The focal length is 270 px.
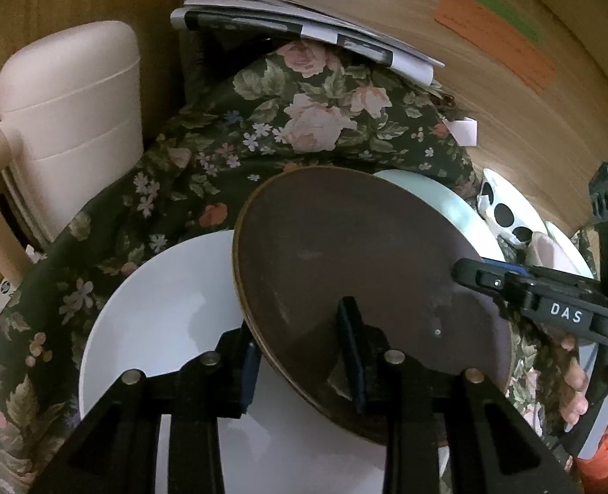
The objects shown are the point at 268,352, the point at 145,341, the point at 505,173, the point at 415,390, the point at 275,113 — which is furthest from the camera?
the point at 505,173

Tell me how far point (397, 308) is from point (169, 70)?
279mm

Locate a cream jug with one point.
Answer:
(70, 117)

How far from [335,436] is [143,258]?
0.149 m

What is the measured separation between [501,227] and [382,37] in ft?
0.914

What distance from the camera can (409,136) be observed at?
22.3 cm

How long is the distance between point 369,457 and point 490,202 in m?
0.330

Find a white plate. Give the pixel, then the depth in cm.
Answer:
[162, 320], 12.2 cm

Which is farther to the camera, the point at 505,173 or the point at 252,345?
the point at 505,173

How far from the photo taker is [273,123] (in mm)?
206

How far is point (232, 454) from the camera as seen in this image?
0.097 meters

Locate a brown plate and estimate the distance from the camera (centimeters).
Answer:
[347, 262], 16.2 centimeters

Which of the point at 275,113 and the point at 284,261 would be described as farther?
the point at 275,113

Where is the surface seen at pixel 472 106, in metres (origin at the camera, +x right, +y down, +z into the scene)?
(0.239, -0.196, 0.288)

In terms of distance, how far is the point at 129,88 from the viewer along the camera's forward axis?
89mm

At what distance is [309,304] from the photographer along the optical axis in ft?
0.424

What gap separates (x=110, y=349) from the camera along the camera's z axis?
96mm

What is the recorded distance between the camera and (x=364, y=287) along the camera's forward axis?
0.511 feet

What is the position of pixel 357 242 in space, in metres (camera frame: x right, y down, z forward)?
(0.035, -0.003, 0.175)

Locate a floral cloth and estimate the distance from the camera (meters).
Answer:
(259,130), 0.211 meters

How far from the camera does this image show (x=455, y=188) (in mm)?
299
